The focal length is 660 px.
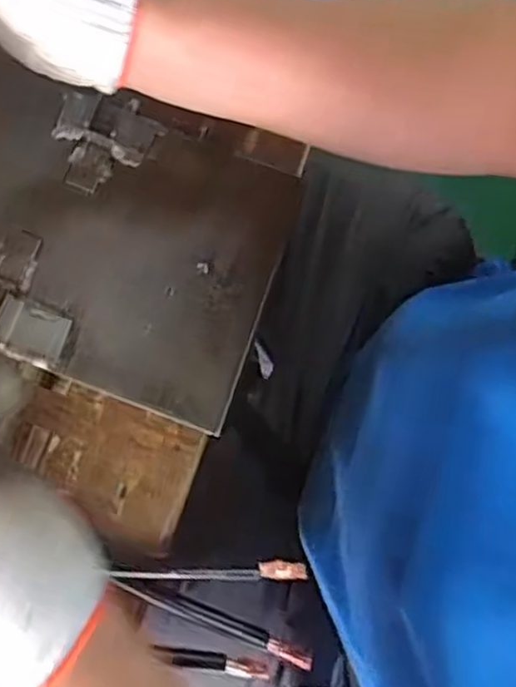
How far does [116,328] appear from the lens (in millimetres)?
400

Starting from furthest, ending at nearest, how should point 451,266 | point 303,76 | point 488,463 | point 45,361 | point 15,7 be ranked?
point 451,266
point 45,361
point 488,463
point 303,76
point 15,7

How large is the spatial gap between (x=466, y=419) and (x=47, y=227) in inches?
10.19

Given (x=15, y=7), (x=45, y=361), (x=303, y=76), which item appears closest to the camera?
(x=15, y=7)

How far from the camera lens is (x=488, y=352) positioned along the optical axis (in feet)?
1.291

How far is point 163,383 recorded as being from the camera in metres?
0.400

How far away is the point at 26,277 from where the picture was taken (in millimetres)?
391

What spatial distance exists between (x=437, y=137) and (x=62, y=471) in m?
0.283

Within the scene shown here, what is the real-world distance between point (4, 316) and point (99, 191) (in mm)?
98

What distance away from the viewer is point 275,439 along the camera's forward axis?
573mm

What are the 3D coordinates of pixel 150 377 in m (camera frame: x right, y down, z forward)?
(-0.066, 0.018, 0.399)

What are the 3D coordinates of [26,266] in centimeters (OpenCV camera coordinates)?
(-14.4, -4.7, 39.2)

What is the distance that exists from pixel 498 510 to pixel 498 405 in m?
0.048

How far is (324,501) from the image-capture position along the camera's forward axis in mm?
495

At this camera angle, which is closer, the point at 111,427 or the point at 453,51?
the point at 453,51

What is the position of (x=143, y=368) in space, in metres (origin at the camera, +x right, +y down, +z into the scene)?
(-0.070, 0.013, 0.400)

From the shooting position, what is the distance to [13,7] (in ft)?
0.808

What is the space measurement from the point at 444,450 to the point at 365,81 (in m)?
0.195

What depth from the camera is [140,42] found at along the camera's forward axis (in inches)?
10.56

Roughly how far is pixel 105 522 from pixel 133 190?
7.83 inches

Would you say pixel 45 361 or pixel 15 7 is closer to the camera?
pixel 15 7

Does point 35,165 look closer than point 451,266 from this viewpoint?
Yes

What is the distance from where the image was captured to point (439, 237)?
2.037ft
